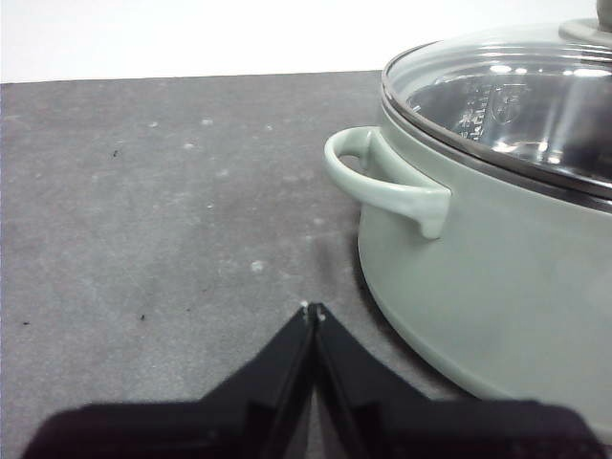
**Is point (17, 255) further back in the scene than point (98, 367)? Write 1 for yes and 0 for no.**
1

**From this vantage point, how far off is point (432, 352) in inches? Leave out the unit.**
8.6

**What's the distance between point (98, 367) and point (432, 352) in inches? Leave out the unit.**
7.4

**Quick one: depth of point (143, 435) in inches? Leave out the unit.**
2.1

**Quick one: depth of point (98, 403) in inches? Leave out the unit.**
9.2

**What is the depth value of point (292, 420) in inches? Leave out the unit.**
3.6

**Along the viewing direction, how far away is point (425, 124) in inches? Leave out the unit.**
7.4

